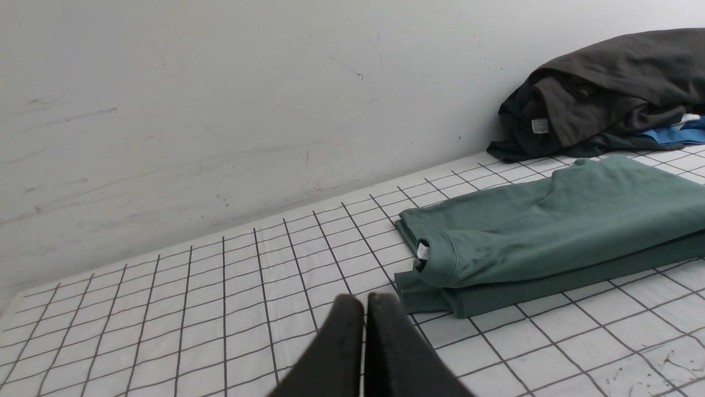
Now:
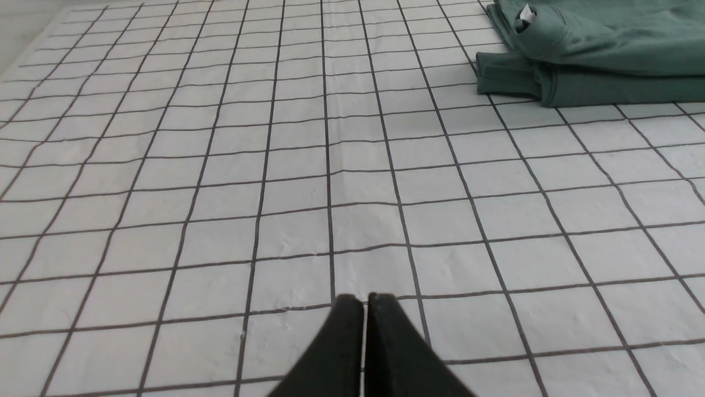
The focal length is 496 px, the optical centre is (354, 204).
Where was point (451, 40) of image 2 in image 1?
[372, 261]
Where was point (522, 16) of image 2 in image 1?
[419, 254]
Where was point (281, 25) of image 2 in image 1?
[223, 274]
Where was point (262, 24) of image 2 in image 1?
[207, 276]
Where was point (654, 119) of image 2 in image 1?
[549, 313]
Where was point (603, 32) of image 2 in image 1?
[486, 252]
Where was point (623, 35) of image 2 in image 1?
[501, 252]
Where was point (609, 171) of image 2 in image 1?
[524, 378]
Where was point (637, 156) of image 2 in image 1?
[543, 356]
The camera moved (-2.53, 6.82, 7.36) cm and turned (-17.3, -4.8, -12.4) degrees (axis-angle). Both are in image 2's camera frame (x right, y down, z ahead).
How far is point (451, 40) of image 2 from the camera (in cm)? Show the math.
Same point in image 1: (372, 261)
Lens distortion: small
Corrected for the turn = (372, 261) rotated by (17.3, 4.8, 12.4) degrees = (418, 118)
Shift in y = 118 - 40 = 78 px
Pixels from centre = 118 - 204 = -86 px
Depth = (focal length × move down - pixels from centre × move ahead) / shift = (496 × 6.82 - (-86) × 7.36) / 78 = (3382.72 - (-632.96)) / 78 = 4015.68 / 78 = 51.5 cm
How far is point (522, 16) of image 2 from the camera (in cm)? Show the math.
Same point in image 1: (419, 254)
Lens distortion: small
Corrected for the turn = (419, 254) rotated by (17.3, 4.8, 12.4) degrees = (467, 121)
Shift in y = 121 - 16 = 105 px
Pixels from centre = 121 - 204 = -83 px
Depth = (focal length × move down - pixels from centre × move ahead) / shift = (496 × 6.82 - (-83) × 7.36) / 105 = (3382.72 - (-610.88)) / 105 = 3993.6 / 105 = 38.0 cm
